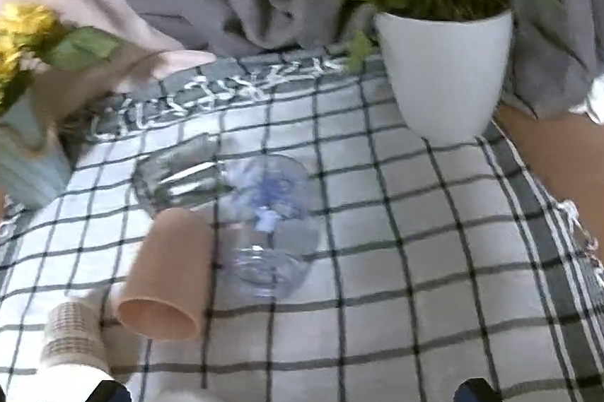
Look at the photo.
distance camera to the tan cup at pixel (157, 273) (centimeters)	34.4
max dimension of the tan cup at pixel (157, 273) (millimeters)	120
